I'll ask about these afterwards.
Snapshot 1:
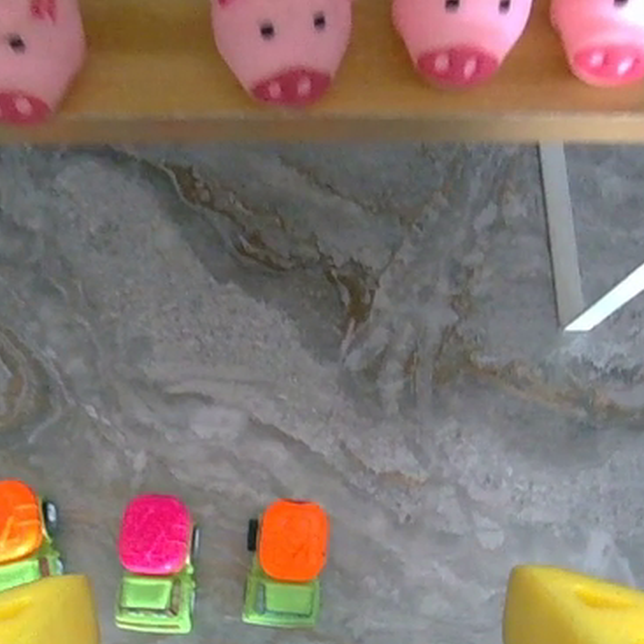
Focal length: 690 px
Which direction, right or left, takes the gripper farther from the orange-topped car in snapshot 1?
Right
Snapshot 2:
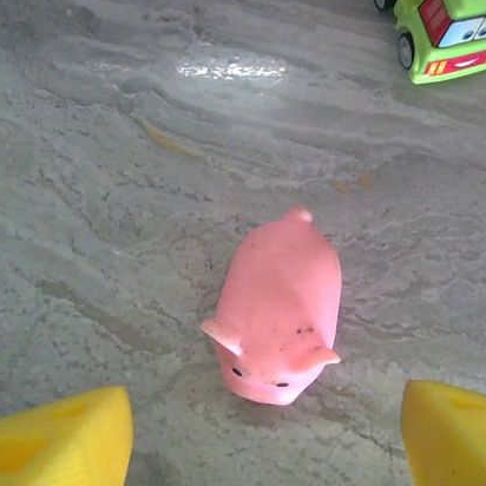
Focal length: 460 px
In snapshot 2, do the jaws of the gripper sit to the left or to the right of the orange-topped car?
Left
